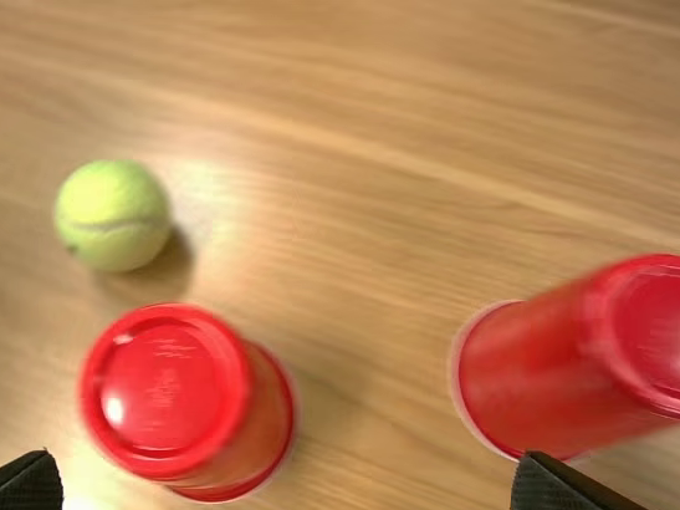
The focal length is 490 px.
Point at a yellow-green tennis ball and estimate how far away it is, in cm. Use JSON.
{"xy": [111, 208], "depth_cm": 25.5}
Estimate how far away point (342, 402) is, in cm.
28.1
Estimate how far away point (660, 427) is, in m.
0.181
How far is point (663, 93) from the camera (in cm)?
34.1
